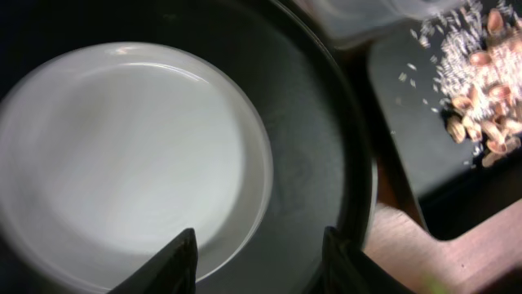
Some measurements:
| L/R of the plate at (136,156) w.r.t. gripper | Left |
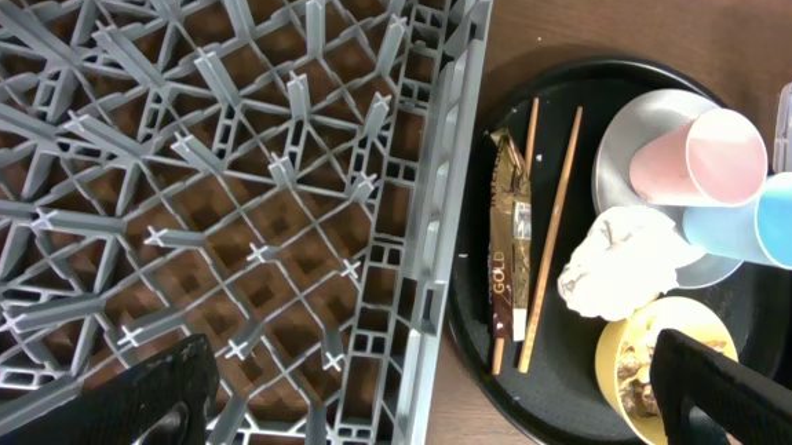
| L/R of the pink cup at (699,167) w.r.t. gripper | Right |
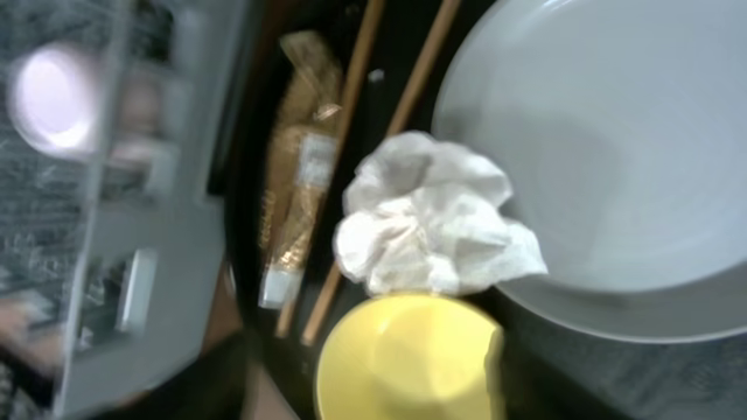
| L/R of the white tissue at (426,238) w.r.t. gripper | Right |
